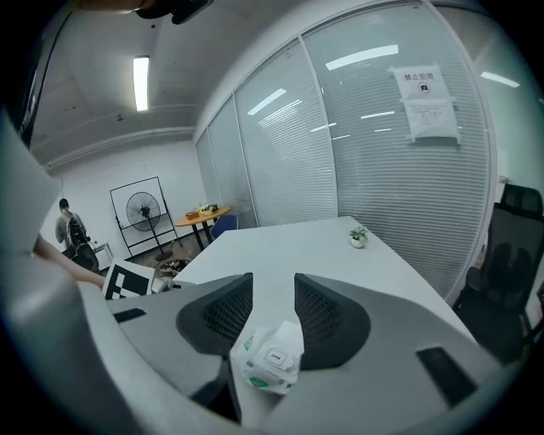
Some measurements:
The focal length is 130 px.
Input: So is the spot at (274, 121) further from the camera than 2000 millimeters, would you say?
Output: No
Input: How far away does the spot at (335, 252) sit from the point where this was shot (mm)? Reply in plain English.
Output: The z-distance from the camera to the spot at (335, 252) is 533 millimeters.
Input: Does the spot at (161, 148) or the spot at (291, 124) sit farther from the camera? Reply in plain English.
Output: Of the spot at (161, 148) and the spot at (291, 124), the one with the larger depth is the spot at (161, 148).
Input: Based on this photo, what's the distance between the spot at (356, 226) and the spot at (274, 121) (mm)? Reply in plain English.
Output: The estimated distance from the spot at (274, 121) to the spot at (356, 226) is 1209 millimeters.
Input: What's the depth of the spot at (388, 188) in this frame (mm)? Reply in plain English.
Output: The range from the camera to the spot at (388, 188) is 686 millimeters.
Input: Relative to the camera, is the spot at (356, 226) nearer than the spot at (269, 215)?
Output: Yes
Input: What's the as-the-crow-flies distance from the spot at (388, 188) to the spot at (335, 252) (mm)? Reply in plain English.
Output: The real-world distance between the spot at (388, 188) and the spot at (335, 252) is approximately 619 millimeters.
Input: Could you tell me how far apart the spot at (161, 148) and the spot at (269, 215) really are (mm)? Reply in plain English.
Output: The vector from the spot at (161, 148) to the spot at (269, 215) has a length of 3910 millimeters.
